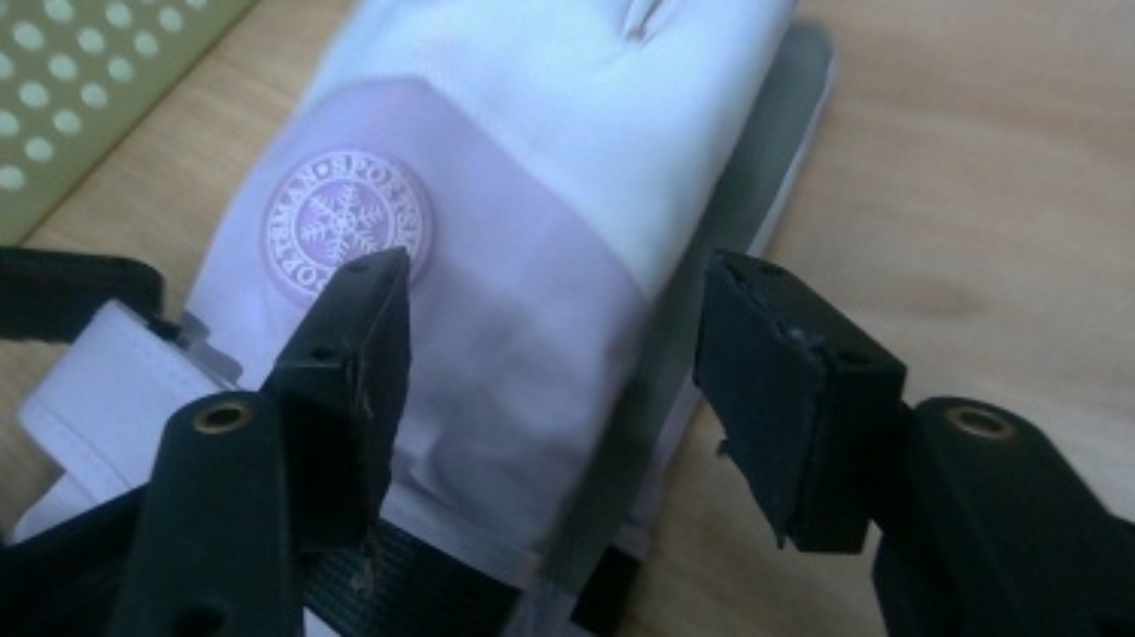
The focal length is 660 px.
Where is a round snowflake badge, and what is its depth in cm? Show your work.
Location: (347, 225)
Edge pixels: (265, 245), (418, 192)
Size in pixels = sqrt((418 - 265)^2 + (245 - 192)^2) = 162 px
Real size ≈ 2.5 cm
Distance = focal length * real size / size in pixels = 660 * 2.5 / 162 = 10.2 cm
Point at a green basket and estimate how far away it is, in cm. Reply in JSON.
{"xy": [16, 47], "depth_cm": 23.7}
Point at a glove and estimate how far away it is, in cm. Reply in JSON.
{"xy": [532, 104], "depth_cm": 10.5}
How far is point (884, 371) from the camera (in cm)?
6.7
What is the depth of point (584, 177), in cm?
9.8
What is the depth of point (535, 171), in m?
0.100
